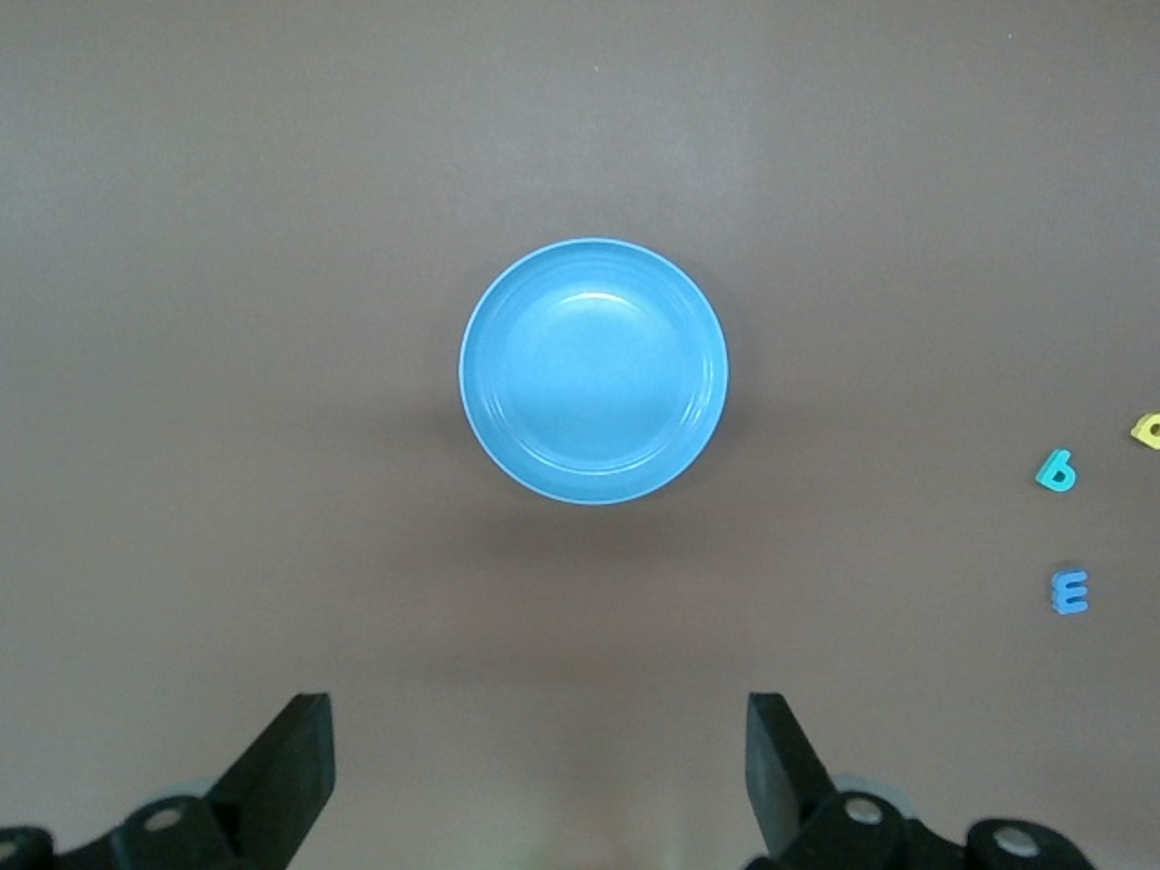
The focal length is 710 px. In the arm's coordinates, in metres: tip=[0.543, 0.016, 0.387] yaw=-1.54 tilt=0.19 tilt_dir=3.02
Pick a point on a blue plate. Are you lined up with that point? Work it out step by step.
Blue plate: pixel (597, 372)
Going straight down, the gripper lands at: (585, 386)
Gap right in the picture ~ 0.008 m
Gap up in the picture ~ 0.011 m
Picture right, in the arm's axes = (cos(yaw), sin(yaw)) = (cos(-1.54), sin(-1.54)) = (0.031, -1.000)
Picture up, in the arm's axes = (-sin(yaw), cos(yaw)) = (1.000, 0.031)
Move = gap right * picture right + gap up * picture up = 0.008 * (0.031, -1.000) + 0.011 * (1.000, 0.031) = (0.011, -0.008) m
New position = tip + move = (0.543, 0.016) + (0.011, -0.008) = (0.554, 0.008) m
Distance to move = sqrt(0.011**2 + (-0.008)**2) = 0.014 m
Lined up (within 0.02 m)? 0.014 < 0.02, so yes
